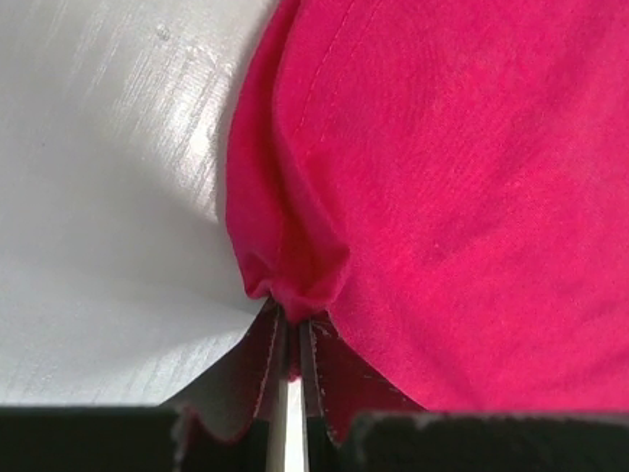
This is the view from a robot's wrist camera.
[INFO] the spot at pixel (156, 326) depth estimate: 14 centimeters
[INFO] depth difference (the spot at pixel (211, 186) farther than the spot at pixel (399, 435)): 10 centimeters
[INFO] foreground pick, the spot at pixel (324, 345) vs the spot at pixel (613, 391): the spot at pixel (324, 345)
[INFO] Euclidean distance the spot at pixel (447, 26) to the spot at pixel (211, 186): 7 centimeters
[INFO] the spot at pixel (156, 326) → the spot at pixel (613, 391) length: 19 centimeters
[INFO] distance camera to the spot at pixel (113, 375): 14 centimeters
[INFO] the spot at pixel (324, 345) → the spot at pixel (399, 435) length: 7 centimeters
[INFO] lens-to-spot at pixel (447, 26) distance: 15 centimeters
